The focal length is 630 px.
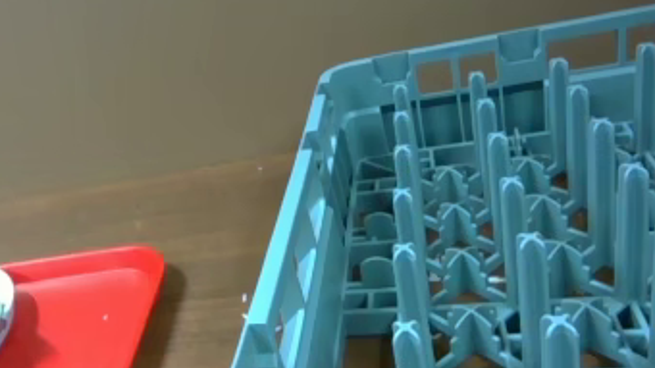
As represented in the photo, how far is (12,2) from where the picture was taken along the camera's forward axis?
0.56 metres

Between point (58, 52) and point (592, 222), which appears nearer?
point (592, 222)

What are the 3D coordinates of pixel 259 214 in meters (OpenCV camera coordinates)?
(-0.060, 0.026, 0.537)

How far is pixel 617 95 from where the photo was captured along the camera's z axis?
49.5 centimetres

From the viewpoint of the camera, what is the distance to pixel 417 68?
1.698ft

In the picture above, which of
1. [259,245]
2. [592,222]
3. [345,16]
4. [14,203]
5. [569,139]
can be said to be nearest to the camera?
[592,222]

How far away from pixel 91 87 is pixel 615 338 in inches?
19.56

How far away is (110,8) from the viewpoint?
56.6 cm

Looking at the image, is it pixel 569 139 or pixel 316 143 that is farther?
pixel 569 139

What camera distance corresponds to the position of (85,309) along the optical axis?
1.482 ft

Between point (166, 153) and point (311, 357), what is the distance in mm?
390

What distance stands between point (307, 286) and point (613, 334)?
145 millimetres

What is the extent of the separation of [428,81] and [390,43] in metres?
0.08

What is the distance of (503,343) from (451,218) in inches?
4.07

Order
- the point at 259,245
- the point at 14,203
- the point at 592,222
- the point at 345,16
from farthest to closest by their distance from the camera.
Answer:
the point at 14,203 > the point at 345,16 > the point at 259,245 > the point at 592,222

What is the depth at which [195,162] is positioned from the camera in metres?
0.64

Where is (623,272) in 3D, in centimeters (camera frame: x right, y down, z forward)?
(15.1, 4.6, 35.6)

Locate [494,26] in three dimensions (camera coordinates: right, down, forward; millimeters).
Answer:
(142, -138, 574)

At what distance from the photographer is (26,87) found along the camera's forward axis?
1.981 ft

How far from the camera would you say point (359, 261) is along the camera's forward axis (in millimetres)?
424

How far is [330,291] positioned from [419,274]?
0.257 ft

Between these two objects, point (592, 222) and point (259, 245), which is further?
point (259, 245)

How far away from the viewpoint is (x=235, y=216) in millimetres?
541
